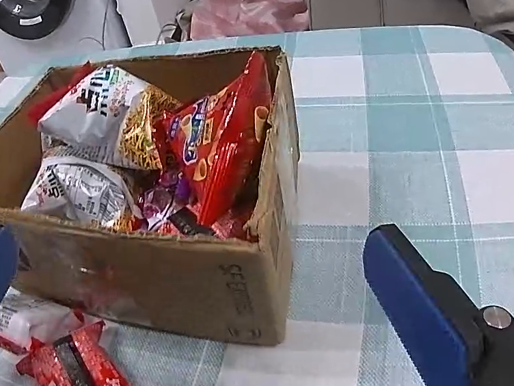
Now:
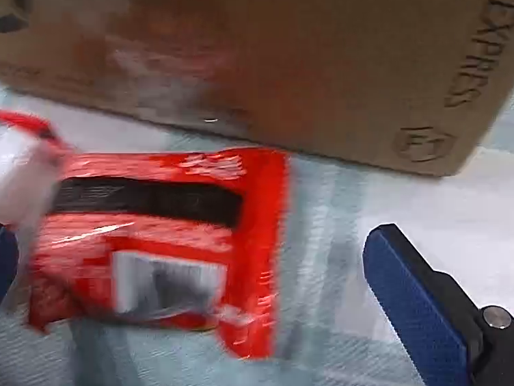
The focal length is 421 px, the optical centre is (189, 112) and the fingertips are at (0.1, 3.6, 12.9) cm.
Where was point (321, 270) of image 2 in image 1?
out of view
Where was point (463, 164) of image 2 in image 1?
[282, 336]
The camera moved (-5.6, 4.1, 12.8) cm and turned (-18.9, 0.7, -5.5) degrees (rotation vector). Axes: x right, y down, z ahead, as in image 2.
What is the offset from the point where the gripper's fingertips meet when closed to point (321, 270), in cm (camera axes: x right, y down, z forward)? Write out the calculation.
Same point in image 1: out of view, so can't triangulate
Depth: about 12.7 cm
Right of the camera: about 4.3 cm
Down from the camera: about 5.2 cm
From the fingertips = (right, down, depth) - fingertips = (4.3, 5.2, 12.7) - (0.1, 3.6, 12.9) = (4.2, 1.6, -0.2) cm
Between the fingers? maybe
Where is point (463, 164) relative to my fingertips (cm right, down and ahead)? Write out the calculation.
Same point in image 1: (282, 336)
Lens distortion: too large to triangulate
Depth: about 12.6 cm
Right of the camera: about 9.8 cm
Down from the camera: about 1.8 cm
From the fingertips = (right, down, depth) - fingertips = (9.8, 1.8, 12.6) - (0.1, 3.6, 12.9) = (9.7, -1.8, -0.3) cm
Between the fingers? no
